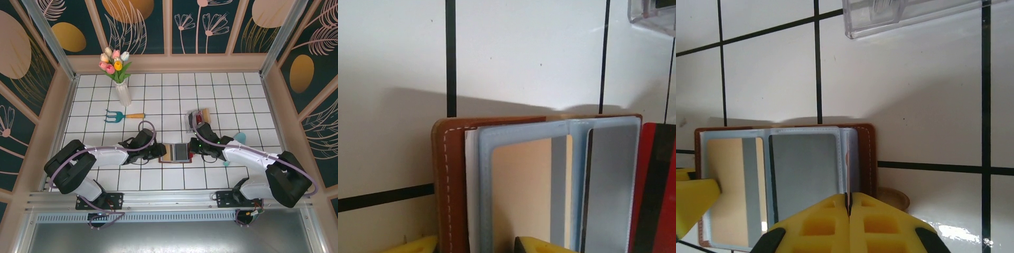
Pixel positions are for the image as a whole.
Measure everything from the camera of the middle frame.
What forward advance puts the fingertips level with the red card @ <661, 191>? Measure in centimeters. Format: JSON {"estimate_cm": 6.5}
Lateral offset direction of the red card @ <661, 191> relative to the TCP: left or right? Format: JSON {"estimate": "right"}
